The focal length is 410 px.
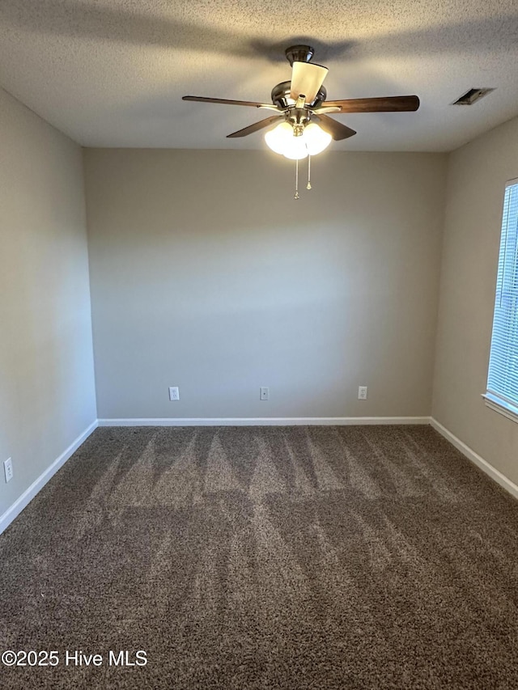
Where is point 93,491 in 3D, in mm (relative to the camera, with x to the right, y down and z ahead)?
(-1119, 990, 2744)

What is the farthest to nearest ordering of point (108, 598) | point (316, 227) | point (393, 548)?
point (316, 227), point (393, 548), point (108, 598)

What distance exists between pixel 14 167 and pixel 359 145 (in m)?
2.49

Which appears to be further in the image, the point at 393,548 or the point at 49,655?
the point at 393,548

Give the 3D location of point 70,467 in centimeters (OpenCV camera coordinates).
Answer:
(-142, 93, 306)

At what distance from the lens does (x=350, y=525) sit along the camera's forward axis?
2.38 meters

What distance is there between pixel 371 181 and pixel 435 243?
31.4 inches

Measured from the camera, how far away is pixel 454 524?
2381 mm

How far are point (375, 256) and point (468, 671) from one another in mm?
2934

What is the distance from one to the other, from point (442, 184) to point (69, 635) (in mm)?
3996

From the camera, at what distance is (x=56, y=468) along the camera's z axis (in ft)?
9.78

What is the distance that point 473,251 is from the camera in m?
3.14

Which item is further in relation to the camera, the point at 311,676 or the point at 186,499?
the point at 186,499

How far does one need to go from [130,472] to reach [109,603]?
1.22 meters

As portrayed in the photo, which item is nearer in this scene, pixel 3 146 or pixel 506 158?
pixel 3 146

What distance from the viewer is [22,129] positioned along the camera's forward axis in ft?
8.14

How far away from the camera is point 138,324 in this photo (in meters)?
3.68

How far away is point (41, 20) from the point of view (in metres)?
1.63

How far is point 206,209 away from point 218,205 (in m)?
0.10

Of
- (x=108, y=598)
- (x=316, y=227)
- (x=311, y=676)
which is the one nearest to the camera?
(x=311, y=676)

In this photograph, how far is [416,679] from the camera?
149 cm

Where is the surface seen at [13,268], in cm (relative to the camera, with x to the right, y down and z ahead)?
(-146, -46, 242)

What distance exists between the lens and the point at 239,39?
1754 mm
